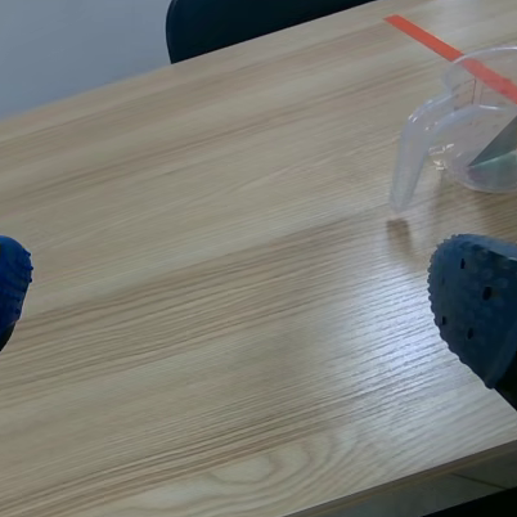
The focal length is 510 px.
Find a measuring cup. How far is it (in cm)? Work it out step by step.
Position in the image: (490, 85)
Edges: (472, 53), (494, 191)
Apparent size = sqrt((494 - 472)^2 + (191 - 53)^2) = 140 px
True size ≈ 11.2 cm
Distance = focal length * true size / apparent size = 510 * 11.2 / 140 = 40.8 cm
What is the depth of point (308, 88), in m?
0.585
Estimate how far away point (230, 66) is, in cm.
66.6
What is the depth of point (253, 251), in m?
0.425
